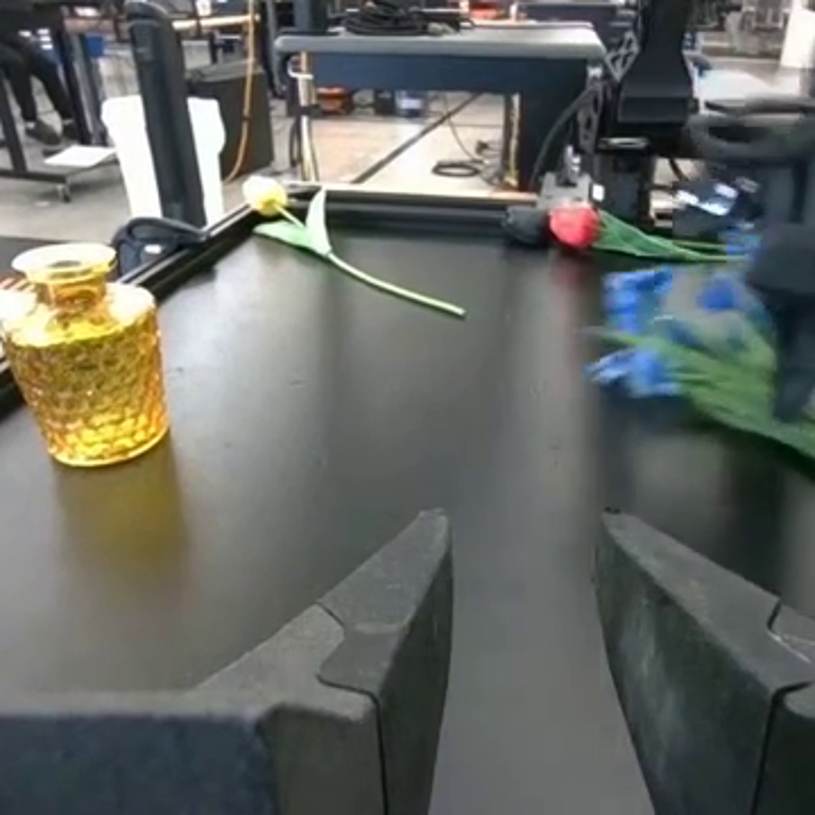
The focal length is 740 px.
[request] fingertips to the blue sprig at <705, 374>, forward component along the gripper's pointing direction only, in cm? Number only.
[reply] 30.0
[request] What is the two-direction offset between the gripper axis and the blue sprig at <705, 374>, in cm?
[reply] 12.6 to the right; 6.5 down
